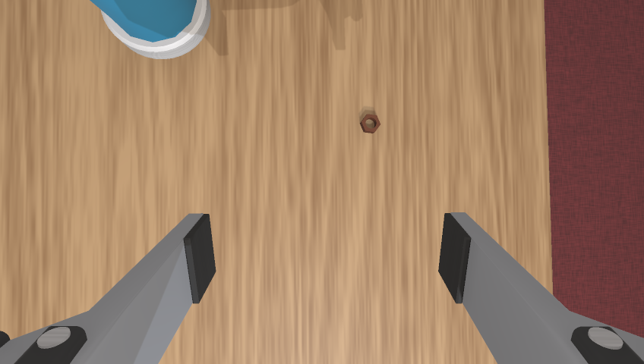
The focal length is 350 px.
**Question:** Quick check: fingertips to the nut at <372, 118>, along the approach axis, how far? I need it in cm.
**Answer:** 22.7

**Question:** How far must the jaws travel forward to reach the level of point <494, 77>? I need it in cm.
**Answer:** 25.9

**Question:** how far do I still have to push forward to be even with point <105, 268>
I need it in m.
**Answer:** 0.162

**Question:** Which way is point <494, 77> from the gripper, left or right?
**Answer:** right

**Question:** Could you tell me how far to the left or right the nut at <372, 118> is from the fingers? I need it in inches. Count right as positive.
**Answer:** 1.7

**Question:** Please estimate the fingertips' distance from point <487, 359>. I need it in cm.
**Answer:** 31.1

